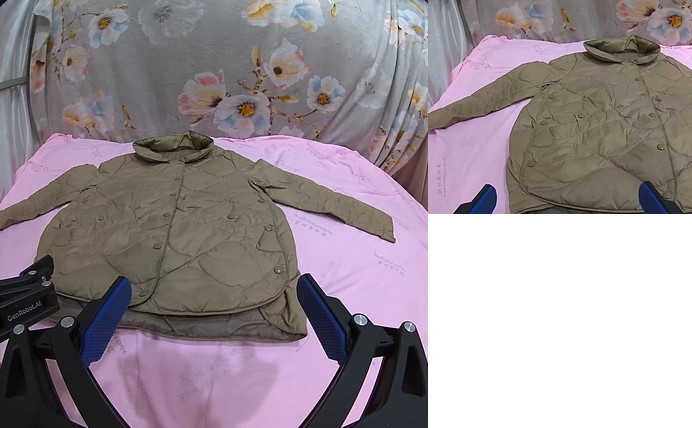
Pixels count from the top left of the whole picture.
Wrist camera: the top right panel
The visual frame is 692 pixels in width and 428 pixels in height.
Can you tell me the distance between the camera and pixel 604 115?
0.336m

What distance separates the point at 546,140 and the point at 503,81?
29.6cm

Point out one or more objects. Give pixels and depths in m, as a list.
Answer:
- pink sheet (453, 180): 0.275 m
- olive-brown quilted jacket (623, 141): 0.274 m

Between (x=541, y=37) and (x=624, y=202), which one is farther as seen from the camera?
(x=541, y=37)

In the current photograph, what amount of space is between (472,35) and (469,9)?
131mm

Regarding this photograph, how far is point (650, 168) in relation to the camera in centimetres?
21.3

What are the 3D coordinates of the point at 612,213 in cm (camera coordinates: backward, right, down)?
(-17.7, 6.4, 12.9)

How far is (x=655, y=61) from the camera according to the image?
1.659 ft

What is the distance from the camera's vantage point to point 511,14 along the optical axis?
0.703 m

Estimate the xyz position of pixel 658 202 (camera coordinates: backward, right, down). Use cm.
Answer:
(-7.2, 5.3, 5.0)

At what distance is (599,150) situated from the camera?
0.270 m

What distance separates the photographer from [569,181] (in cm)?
21.9

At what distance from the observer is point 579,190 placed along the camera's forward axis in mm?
199

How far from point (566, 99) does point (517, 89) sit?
0.156 metres

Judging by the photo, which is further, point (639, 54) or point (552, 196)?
point (639, 54)

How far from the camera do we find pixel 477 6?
0.669 m

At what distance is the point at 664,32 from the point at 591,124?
617 millimetres

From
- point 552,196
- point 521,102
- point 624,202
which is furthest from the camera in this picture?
point 521,102
